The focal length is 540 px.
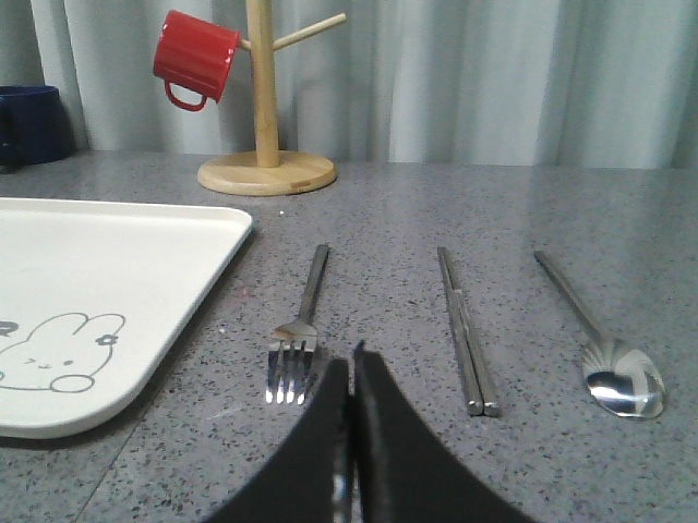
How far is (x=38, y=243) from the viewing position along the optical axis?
1.371 feet

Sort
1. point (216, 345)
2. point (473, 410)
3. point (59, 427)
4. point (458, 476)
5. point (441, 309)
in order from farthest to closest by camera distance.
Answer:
point (441, 309), point (216, 345), point (473, 410), point (59, 427), point (458, 476)

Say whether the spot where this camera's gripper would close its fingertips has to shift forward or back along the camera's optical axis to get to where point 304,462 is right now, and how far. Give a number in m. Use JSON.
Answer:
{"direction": "back", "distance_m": 0.042}

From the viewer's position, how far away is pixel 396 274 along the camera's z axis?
379mm

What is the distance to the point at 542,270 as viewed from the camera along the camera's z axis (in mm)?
387

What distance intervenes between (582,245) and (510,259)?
70mm

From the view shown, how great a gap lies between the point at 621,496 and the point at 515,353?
0.312 feet

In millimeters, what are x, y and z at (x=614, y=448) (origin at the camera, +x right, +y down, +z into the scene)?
(114, 84, 229)

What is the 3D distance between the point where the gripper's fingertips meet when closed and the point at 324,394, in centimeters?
2.4

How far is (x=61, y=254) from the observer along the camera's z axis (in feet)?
1.312

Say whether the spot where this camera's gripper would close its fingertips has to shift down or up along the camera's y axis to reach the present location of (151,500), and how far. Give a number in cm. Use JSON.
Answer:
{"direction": "down", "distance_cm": 6.2}

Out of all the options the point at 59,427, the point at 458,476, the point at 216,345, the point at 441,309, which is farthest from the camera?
the point at 441,309

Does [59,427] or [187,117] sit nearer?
[59,427]

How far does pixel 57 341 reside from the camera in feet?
0.972

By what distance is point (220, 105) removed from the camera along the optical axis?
2.169 feet

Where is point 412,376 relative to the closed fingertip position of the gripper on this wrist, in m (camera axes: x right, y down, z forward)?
(0.031, 0.033, 0.156)

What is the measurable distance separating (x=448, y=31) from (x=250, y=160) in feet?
0.868

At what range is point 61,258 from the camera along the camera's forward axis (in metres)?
0.394

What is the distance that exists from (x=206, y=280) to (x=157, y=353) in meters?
0.079

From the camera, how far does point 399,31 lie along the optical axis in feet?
1.978

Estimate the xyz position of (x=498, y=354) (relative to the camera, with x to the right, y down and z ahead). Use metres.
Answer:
(0.083, 0.057, 0.291)

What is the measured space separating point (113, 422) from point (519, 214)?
0.382 meters

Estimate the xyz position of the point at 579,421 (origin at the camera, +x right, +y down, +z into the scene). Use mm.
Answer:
(105, 78, 244)

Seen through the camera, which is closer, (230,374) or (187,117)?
(230,374)

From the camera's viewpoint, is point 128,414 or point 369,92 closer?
point 128,414

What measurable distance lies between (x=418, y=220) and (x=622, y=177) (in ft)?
0.952

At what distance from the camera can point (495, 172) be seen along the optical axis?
62.8 centimetres
